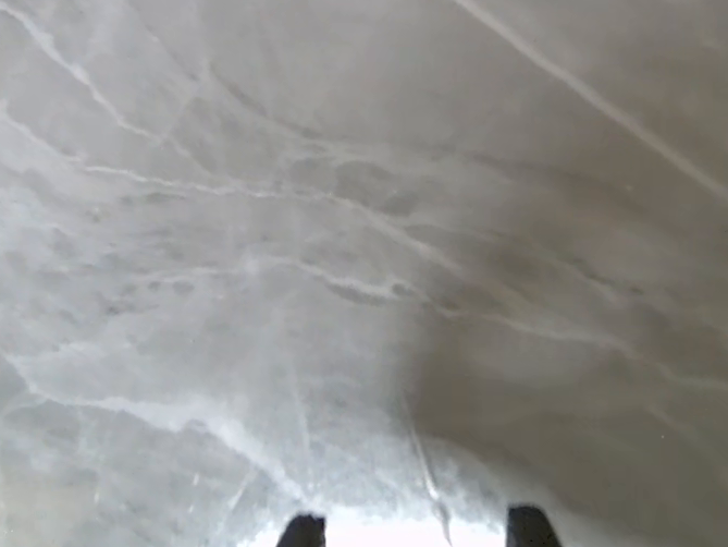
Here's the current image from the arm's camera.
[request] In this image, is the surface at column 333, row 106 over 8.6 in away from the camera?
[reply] No.
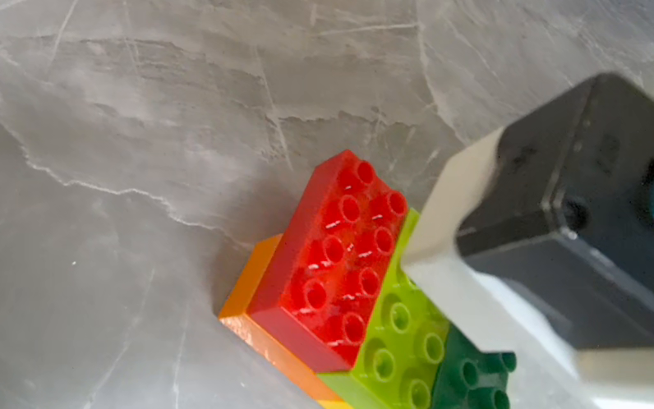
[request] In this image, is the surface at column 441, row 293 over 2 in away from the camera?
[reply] Yes.
